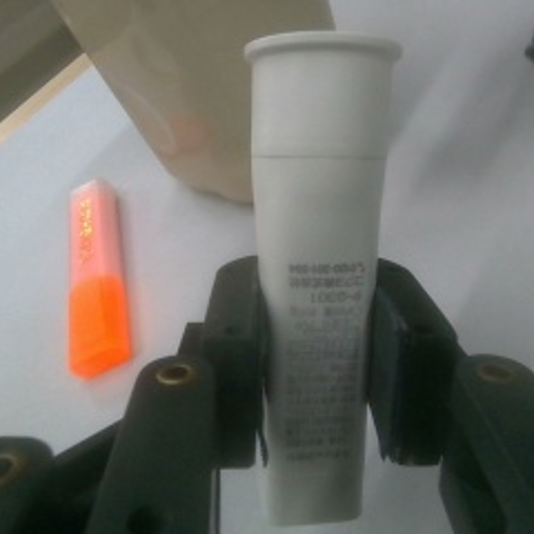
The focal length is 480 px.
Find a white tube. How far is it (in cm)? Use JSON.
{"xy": [319, 70], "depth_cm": 7.7}
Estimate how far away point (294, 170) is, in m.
0.080
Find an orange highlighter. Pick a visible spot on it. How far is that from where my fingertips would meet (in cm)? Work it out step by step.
Where the fingertips would meet: pixel (304, 299), depth: about 11.4 cm
Orange highlighter: pixel (101, 339), depth: about 19.1 cm
Ahead = object depth - fingertip depth = 19.1 - 11.4 = 7.7 cm
Right of the fingertips: about -7.4 cm
Down from the fingertips: about 2.1 cm
Total distance = sqrt(ahead^2 + right^2 + down^2) = sqrt(7.7^2 + (-7.4)^2 + 2.1^2) = 10.9 cm
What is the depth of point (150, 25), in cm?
15.4
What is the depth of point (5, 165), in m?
0.348
